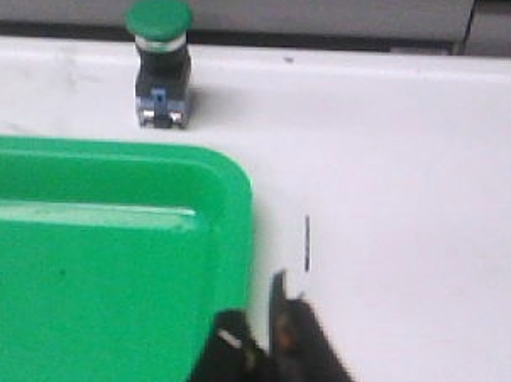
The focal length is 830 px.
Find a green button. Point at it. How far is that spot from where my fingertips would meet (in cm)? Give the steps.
Where the fingertips would meet: at (271, 372), depth ≈ 11.7 cm
Green button: at (159, 19), depth ≈ 46.1 cm
Forward = object depth − fingertip depth = 46.1 − 11.7 = 34.4 cm
Right of the fingertips ≈ -5.3 cm
Down from the fingertips ≈ -10.1 cm
Total distance = √(forward² + right² + down²) = √(34.4² + (-5.3)² + (-10.1)²) = 36.2 cm
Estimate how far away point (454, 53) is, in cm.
56.9
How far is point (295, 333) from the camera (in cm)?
10.2
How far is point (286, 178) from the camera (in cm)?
47.8
